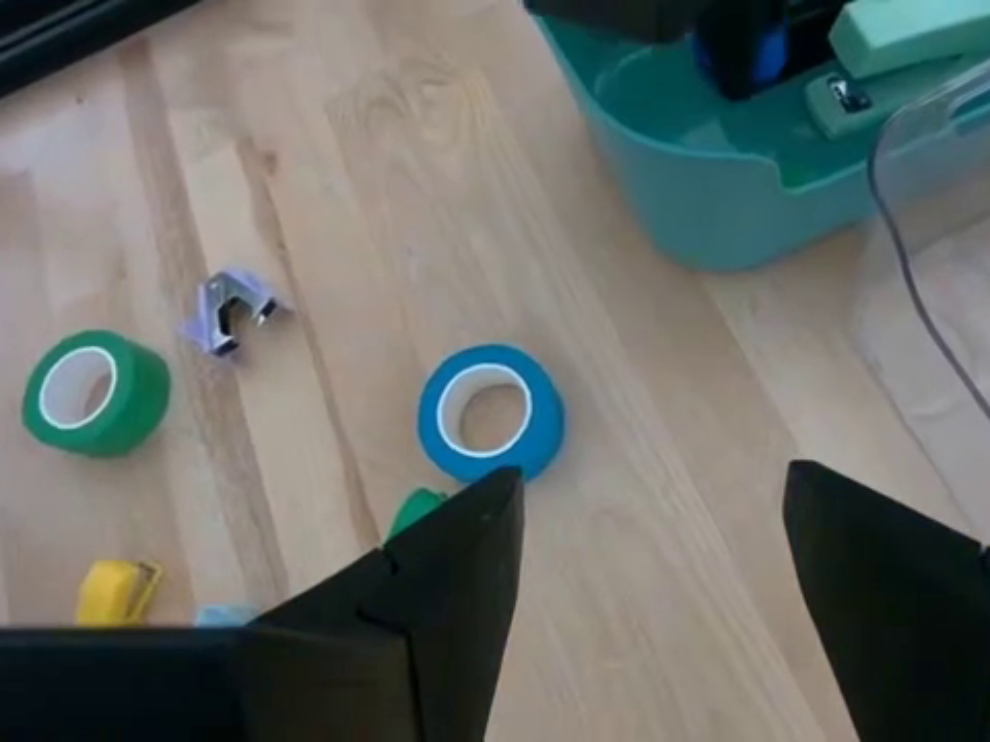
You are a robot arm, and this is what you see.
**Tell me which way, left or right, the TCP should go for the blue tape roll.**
Left.

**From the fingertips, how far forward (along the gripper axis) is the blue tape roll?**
186 millimetres.

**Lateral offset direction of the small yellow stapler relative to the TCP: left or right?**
Left.

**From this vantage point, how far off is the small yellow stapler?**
297 millimetres.

